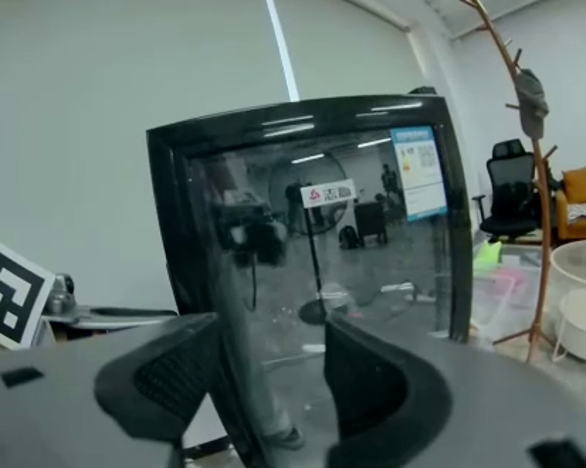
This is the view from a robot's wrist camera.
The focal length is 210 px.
Query: Along the viewing direction, how far away is the point at (179, 54)? A rough figure will do.
Result: 0.67 meters
Query: Along the viewing direction, how far away is the point at (182, 51)? A rough figure will do.
Result: 0.67 meters
Query: Along the viewing direction, how far away is the point at (273, 307)? A rough figure will do.
Result: 0.22 meters
Query: Along the viewing direction, how far away is the point at (80, 246)? A rough figure will do.
Result: 0.57 meters
Query: Along the viewing direction, how far away is the point at (287, 19)? A rough figure will do.
Result: 0.91 meters
Query: Along the viewing direction, how far away is the point at (197, 64)? A rough figure will do.
Result: 0.72 meters
Query: Give the depth of the point at (290, 48) relative to the camera. A rough figure will do.
Result: 0.93 meters
